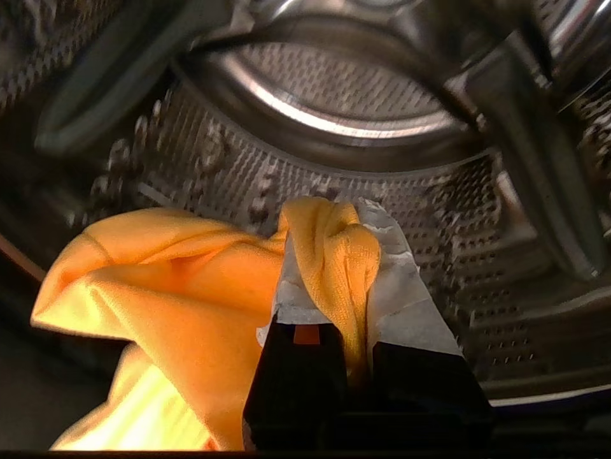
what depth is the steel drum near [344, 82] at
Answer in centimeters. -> I'd say 57.3 cm.
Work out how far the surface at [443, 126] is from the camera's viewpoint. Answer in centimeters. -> Looks like 58.2 cm.
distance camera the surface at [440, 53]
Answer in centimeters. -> 51.9 cm.
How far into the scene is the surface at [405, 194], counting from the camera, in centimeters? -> It's 57.4 cm away.
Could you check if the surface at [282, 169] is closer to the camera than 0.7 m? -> yes
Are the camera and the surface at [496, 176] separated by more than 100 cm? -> no
